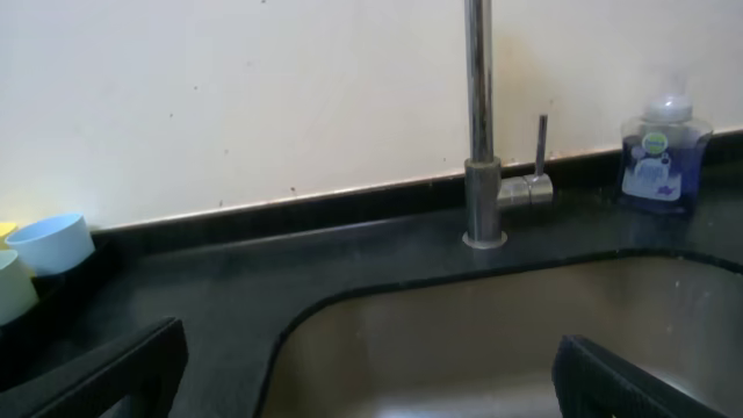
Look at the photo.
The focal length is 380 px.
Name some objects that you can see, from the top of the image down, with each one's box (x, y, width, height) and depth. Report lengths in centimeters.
1. chrome faucet: [463, 0, 90, 248]; 39.3 cm
2. purple soap bottle: [618, 94, 95, 120]; 39.7 cm
3. light blue cup: [6, 214, 88, 62]; 44.3 cm
4. black tray: [0, 243, 121, 148]; 42.2 cm
5. metal sink: [261, 258, 482, 160]; 41.3 cm

